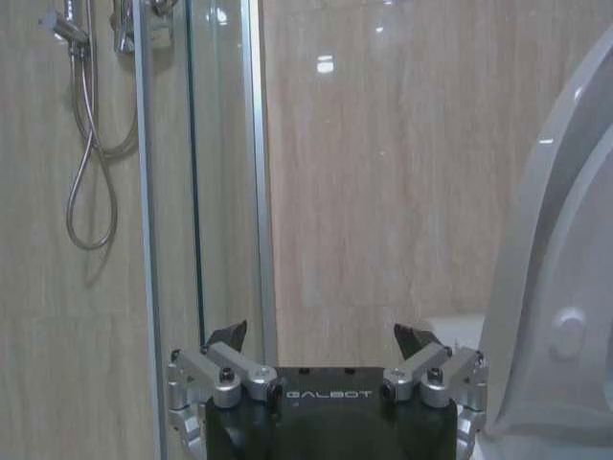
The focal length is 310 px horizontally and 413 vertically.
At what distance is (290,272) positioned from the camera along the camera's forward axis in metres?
0.833

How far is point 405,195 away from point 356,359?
1.124 ft

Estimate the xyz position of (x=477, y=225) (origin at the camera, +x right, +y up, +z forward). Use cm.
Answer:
(43.6, 1.4, 79.8)

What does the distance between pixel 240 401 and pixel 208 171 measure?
42.9 centimetres

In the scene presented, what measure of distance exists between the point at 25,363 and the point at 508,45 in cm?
148.8

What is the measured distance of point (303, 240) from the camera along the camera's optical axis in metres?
0.834

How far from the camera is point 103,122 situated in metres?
0.921

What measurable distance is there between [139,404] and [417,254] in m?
0.829

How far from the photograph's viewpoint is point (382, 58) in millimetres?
838

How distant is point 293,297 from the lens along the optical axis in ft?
2.719

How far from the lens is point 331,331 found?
2.675 feet

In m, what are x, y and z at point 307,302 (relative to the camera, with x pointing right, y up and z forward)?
(0.001, -0.136, 0.825)

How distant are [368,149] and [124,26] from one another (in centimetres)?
67.4

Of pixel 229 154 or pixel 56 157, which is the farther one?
pixel 56 157

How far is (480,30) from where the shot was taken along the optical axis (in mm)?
815

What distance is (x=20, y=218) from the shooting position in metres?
0.933

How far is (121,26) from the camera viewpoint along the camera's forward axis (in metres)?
0.817

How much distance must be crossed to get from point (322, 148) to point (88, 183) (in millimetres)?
690

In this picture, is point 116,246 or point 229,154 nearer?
point 229,154

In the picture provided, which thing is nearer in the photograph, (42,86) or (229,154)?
(229,154)

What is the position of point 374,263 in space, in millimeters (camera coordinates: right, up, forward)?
(172, -59, 815)
